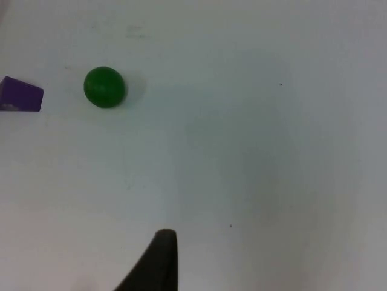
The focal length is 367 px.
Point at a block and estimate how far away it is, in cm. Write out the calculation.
Position in the image: (21, 94)
Opposite edges: (21, 81), (21, 111)
Span in pixels = 111 − 81 = 30 px
True span ≈ 3.3 cm
Depth = focal length × true span / span in pixels = 367 × 3.3 / 30 = 40.4 cm
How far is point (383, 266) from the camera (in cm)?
34.5
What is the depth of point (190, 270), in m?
0.36
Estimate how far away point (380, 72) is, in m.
0.41
